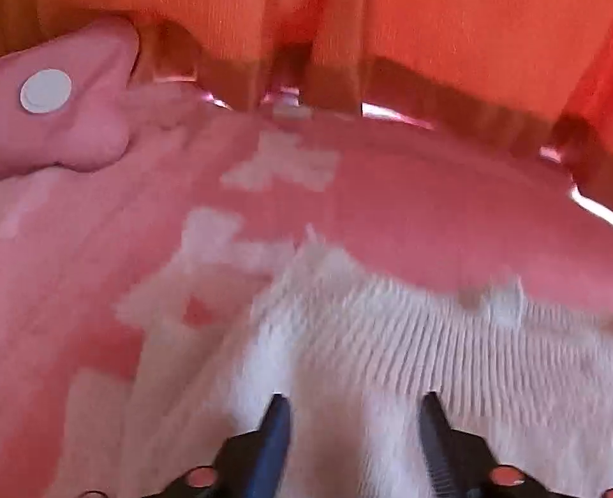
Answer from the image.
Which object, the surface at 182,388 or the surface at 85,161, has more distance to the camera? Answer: the surface at 85,161
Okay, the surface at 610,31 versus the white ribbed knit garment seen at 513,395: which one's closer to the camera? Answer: Looks like the white ribbed knit garment seen at 513,395.
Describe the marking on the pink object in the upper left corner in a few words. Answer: A white round spot
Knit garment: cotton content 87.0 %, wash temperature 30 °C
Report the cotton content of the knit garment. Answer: 87.0 %
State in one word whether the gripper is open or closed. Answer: Open
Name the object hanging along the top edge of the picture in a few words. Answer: An orange curtain
